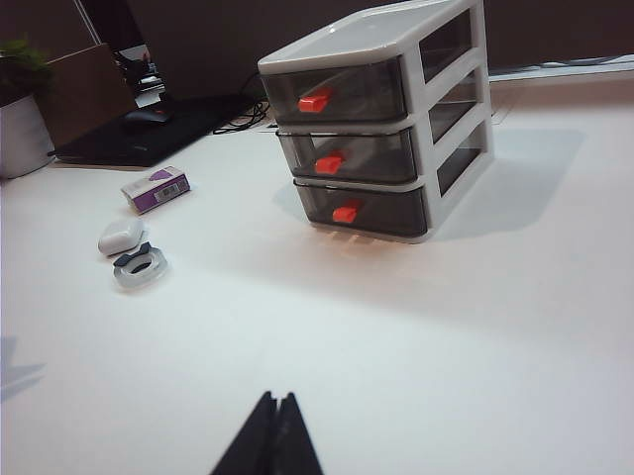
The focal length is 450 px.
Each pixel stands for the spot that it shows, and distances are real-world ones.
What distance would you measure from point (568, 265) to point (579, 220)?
0.06 m

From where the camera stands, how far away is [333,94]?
1.093ft

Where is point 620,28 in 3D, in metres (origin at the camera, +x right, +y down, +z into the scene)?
(0.337, -0.235, 0.508)

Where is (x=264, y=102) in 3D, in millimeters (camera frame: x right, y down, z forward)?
(-114, -264, 889)

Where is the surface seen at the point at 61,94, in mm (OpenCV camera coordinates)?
(-581, -316, 1009)

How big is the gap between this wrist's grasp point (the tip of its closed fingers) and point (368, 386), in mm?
181

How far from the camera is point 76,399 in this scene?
325 millimetres

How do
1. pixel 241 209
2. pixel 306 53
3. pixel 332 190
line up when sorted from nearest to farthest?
pixel 306 53 → pixel 332 190 → pixel 241 209

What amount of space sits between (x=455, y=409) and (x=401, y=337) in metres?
0.06

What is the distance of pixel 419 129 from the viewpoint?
0.33m

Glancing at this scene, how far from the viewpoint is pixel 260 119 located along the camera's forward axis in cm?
80.1

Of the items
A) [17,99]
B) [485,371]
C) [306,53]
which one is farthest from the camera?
[17,99]

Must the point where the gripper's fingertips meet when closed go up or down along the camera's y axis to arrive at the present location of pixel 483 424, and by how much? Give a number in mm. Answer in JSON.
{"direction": "down", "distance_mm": 58}

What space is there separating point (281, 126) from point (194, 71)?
0.68 metres

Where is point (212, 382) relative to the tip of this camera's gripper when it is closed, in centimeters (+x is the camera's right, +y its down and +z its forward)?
(-6.5, 6.1, 20.7)

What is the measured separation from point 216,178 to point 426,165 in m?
0.36

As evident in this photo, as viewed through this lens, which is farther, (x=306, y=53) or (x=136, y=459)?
(x=306, y=53)

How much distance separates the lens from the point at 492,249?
13.34 inches

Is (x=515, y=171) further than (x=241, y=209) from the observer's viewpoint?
No

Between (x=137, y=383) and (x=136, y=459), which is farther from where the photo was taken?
(x=137, y=383)

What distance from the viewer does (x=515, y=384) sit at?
0.795ft

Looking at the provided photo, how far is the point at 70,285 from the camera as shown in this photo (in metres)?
0.47

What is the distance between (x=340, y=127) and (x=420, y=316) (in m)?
0.15

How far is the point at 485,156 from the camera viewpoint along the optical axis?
1.450 feet

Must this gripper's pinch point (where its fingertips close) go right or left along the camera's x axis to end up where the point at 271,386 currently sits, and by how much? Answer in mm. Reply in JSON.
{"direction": "left", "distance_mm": 23}

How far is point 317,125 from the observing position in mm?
358

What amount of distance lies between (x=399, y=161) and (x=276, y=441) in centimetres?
27.4
